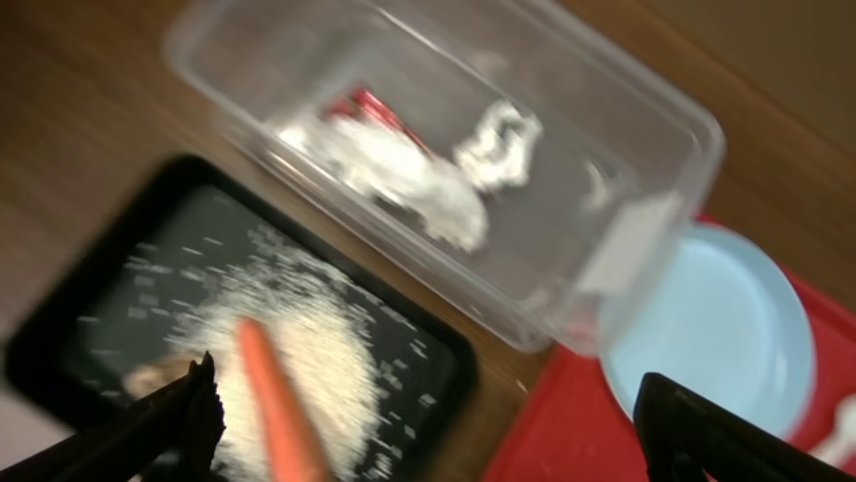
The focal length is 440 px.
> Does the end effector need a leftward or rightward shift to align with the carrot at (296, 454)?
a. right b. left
b
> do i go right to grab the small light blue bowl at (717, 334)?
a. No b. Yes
b
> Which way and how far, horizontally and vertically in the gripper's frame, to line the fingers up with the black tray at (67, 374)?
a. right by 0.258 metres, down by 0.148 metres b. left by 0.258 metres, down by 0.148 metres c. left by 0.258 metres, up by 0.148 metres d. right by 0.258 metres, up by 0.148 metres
b
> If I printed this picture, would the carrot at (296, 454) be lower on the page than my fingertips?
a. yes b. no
a
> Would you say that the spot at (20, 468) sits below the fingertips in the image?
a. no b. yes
b
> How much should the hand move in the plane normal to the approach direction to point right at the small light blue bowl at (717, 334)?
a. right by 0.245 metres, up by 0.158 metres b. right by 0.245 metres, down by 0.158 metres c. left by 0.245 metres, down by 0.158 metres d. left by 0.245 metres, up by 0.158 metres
b
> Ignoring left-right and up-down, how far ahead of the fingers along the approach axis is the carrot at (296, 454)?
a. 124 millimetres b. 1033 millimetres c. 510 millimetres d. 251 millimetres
a
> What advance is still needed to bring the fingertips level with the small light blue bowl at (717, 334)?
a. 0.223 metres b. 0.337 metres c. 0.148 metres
a
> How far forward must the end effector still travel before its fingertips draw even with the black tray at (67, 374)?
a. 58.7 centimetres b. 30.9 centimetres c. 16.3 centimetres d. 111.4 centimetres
c
